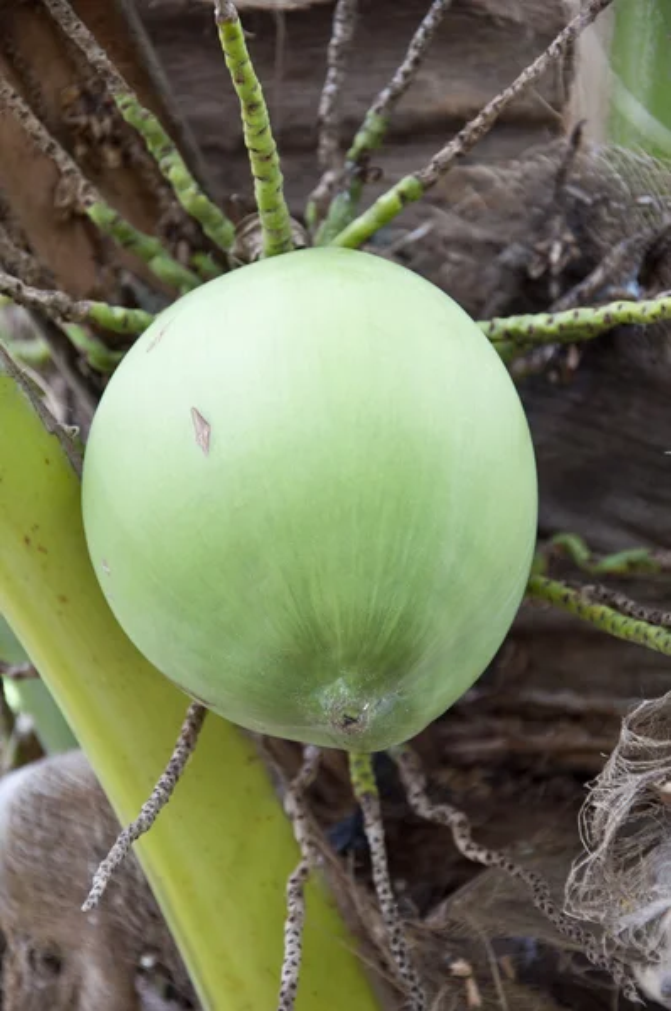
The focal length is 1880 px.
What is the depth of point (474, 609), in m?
0.756
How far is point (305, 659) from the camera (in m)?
0.745
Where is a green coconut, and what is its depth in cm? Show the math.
Location: (316, 497)
Edge pixels: (279, 258), (353, 747)
Size in the image = √((353 − 279)² + (747 − 258)²) = 495 px
True size ≈ 19.7 cm
Distance from the camera = focal length × true size / size in the image = 1880 × 19.7 / 495 = 74.8 cm
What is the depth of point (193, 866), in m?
0.935
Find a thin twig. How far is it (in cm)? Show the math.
Location: (501, 863)
Edge pixels: (390, 752), (636, 991)
Size in the image = √((636 − 390)² + (991 − 752)²) = 343 px
True size ≈ 16.3 cm
Distance from the camera = focal length × true size / size in the image = 1880 × 16.3 / 343 = 89.3 cm
